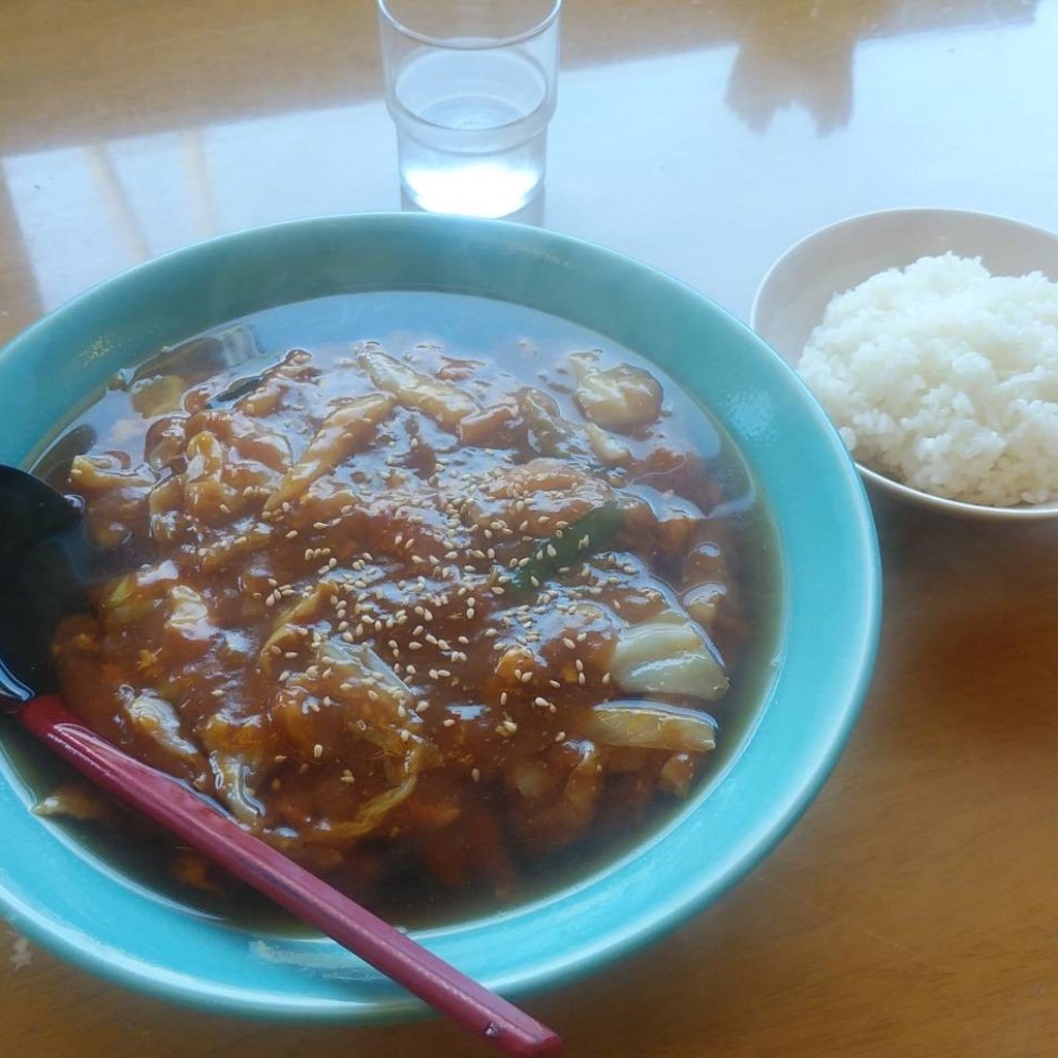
- the green vegetable slice at (568,546) observed depth: 20 inches
